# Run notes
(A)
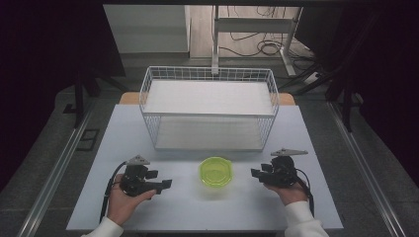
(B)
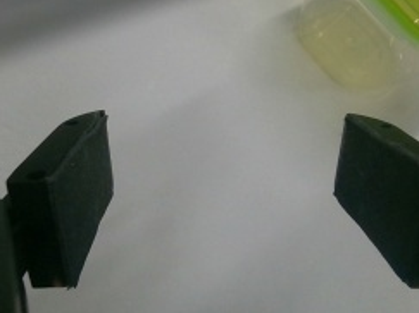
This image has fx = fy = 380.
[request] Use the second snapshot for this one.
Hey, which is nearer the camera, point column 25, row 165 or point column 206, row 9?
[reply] point column 25, row 165
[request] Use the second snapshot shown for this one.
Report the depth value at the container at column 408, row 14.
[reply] about 16.3 cm
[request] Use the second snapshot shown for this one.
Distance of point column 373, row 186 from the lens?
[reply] about 9.5 cm
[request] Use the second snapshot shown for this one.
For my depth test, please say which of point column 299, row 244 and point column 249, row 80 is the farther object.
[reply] point column 249, row 80
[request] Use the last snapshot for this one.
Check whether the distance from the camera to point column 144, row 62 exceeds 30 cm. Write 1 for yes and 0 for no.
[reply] 0
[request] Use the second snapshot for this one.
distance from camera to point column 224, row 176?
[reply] about 17.4 cm
